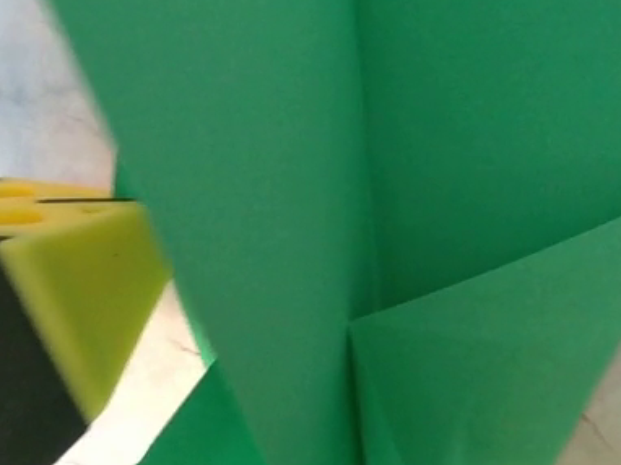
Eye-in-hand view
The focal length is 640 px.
**Question:** Point (143, 62) closer than 160 millimeters to the lens?
**Answer:** Yes.

**Question:** Please give distance of point (348, 86) from point (496, 446).
**Answer:** Around 59 millimeters.

**Question:** Can you tell how much farther the camera is from point (496, 446) than from point (135, 39)?
**Answer:** Around 24 millimeters.

**Question:** In this picture, how far from the camera is point (459, 452)?
**Answer:** Around 97 millimeters.

**Question:** What's the camera's distance to point (234, 340)?
**Answer:** Around 83 millimeters.

